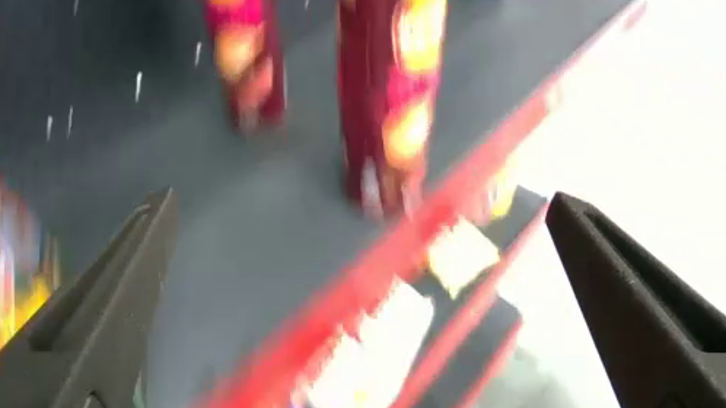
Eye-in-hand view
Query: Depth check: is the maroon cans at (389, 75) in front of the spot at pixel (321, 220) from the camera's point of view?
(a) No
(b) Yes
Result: (b) Yes
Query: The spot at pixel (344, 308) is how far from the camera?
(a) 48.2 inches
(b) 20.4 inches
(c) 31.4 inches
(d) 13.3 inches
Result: (d) 13.3 inches
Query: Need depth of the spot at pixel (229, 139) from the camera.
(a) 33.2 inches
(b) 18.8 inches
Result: (b) 18.8 inches
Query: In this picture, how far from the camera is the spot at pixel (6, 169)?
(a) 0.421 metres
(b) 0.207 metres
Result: (a) 0.421 metres
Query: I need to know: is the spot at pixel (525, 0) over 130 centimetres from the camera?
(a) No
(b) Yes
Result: (a) No
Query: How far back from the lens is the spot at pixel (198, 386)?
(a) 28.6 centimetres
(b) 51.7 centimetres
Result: (a) 28.6 centimetres
